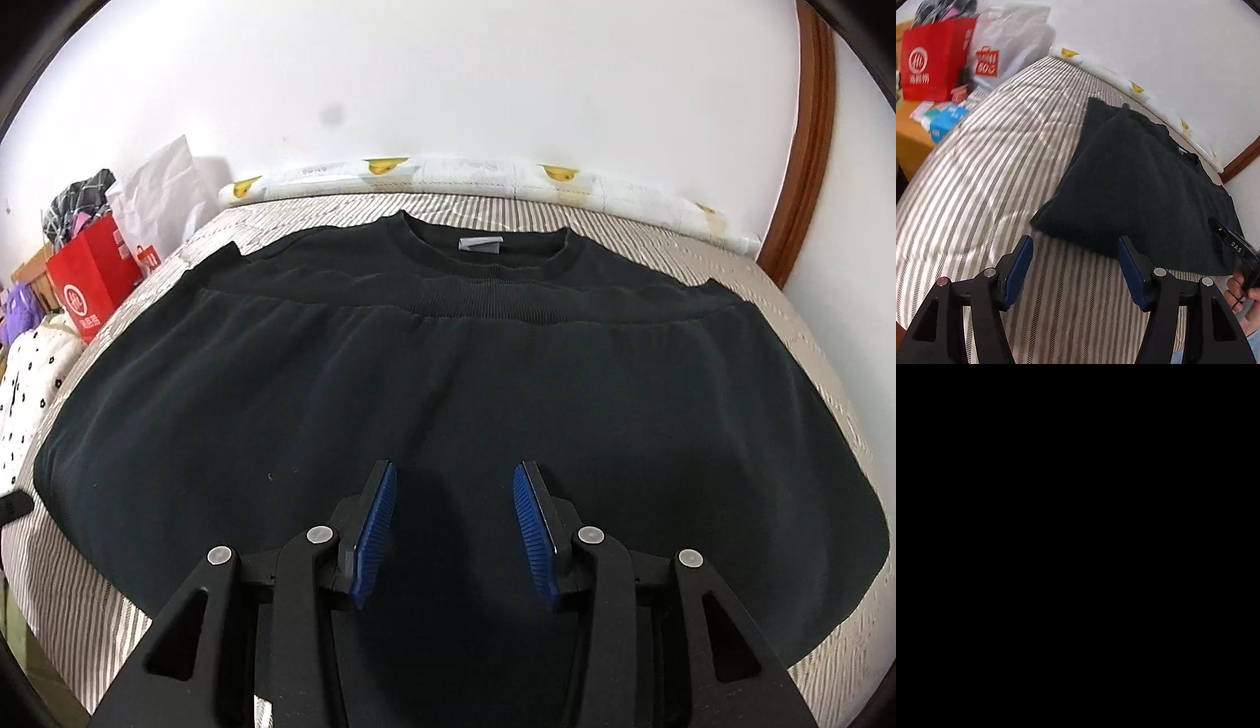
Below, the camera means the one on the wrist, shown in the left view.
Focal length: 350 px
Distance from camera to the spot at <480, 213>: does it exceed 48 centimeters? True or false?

false

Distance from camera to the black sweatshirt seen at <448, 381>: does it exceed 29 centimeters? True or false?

false

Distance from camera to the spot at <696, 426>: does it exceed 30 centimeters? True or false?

false

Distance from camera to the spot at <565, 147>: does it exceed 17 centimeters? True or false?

true

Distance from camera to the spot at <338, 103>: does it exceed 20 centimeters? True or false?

true

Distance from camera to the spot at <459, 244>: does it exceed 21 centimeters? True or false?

true

